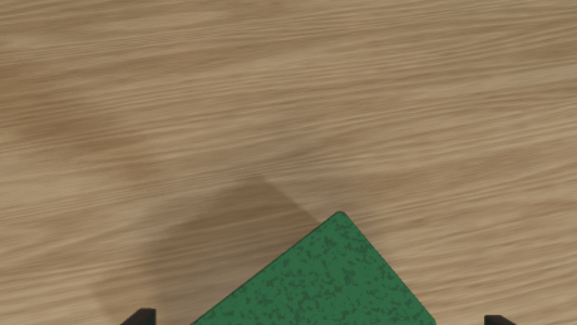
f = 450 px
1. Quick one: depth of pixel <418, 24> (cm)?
The camera is 33.0 centimeters from pixel <418, 24>.
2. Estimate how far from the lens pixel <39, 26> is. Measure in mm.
It's 298 millimeters away.
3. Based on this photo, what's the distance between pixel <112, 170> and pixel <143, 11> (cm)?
Roughly 11.5 centimeters in a straight line.
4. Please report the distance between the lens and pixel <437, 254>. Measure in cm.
Around 26.6 centimeters.
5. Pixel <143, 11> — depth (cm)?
Its depth is about 31.1 centimeters.
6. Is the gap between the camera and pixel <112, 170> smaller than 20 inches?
yes
